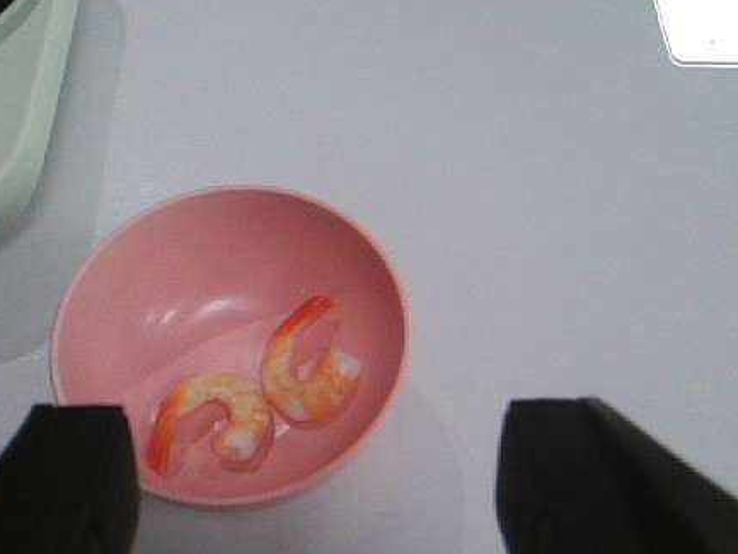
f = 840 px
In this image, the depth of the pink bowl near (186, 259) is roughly 360 millimetres.
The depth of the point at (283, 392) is 352 millimetres.
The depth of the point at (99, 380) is 328 millimetres.
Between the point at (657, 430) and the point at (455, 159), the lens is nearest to the point at (657, 430).
